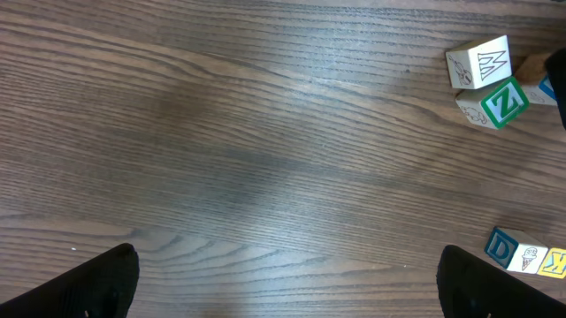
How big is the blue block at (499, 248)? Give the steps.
Physical size ~ 2.8 cm
Edge pixels: (493, 259), (508, 235)
Apparent size = sqrt((508 - 493)**2 + (259 - 235)**2) = 28 px
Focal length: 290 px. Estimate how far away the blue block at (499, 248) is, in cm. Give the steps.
Depth = focal length * physical size / apparent size = 290 * 2.8 / 28 = 29.0 cm
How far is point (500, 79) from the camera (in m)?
0.21
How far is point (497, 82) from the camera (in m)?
0.22
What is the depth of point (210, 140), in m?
0.24
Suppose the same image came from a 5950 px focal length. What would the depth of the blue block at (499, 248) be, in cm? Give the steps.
Depth = focal length * physical size / apparent size = 5950 * 2.8 / 28 = 595.0 cm
